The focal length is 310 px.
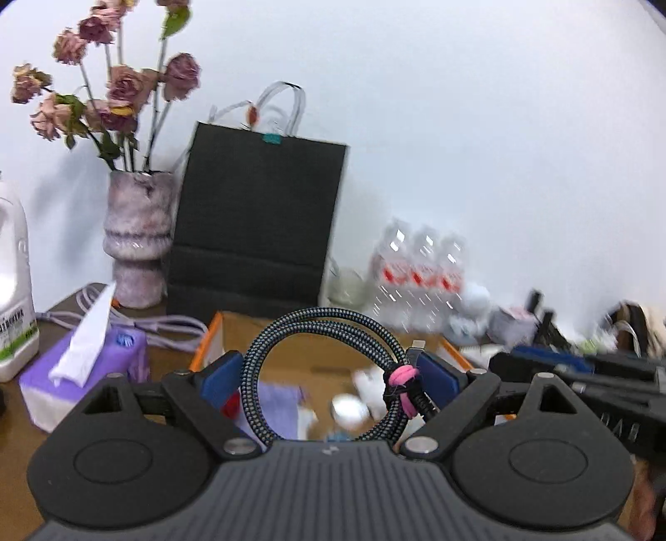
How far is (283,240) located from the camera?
47.6cm

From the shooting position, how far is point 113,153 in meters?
0.384

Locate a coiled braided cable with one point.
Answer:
[291, 332]

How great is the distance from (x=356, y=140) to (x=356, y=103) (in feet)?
0.243

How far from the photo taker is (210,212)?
1.470 ft

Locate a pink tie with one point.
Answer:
(400, 376)

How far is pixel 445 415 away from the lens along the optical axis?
2.81 inches

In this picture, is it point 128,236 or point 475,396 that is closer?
point 475,396

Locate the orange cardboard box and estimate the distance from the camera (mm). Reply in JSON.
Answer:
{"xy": [214, 337], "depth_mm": 341}

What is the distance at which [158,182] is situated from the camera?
43.3 centimetres

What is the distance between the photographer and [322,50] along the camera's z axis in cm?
48.5

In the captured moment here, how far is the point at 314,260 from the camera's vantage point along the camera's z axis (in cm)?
48.8

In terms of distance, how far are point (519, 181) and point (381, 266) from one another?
0.405 meters

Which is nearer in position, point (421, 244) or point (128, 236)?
point (128, 236)

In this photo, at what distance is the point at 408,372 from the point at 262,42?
624 mm

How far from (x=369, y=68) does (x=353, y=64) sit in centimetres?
3.2

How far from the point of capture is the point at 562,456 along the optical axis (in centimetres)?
4.4

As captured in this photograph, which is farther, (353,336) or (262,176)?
(262,176)

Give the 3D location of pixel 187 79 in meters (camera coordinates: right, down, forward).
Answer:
(-0.199, -0.276, 0.331)

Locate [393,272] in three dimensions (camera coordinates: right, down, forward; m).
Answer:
(0.116, -0.012, 0.576)

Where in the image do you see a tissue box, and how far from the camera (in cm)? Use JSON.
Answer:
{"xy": [83, 374], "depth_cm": 18.7}
